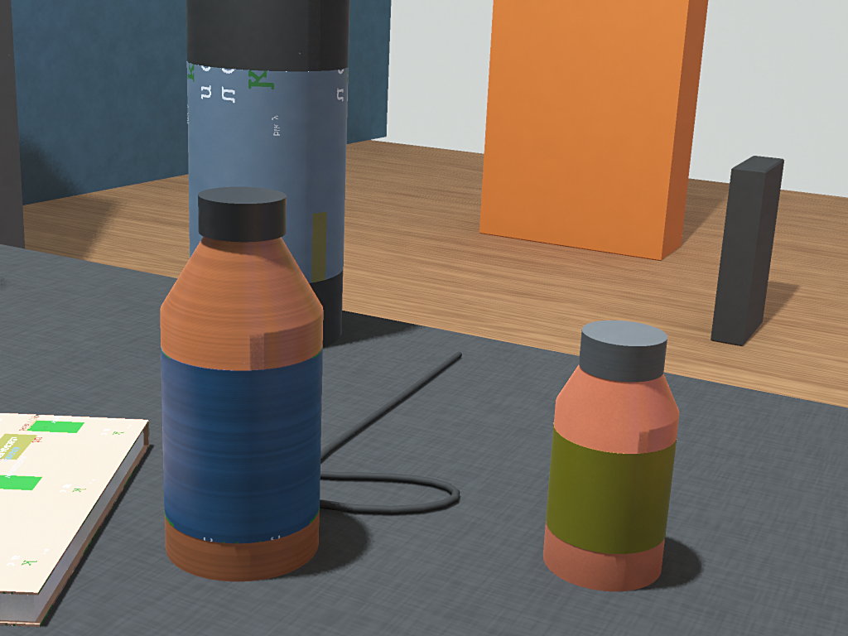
What's the distance from my viewpoint to the bottle @ <241, 396>, in millimeters?
=> 391 millimetres
Where along the depth axis is the spot at <218, 522>, counting from the camera, in millimeters?
=> 405 millimetres
Give me the range from the camera to the spot at <597, 542>. In millimeters, please.
=> 411 millimetres
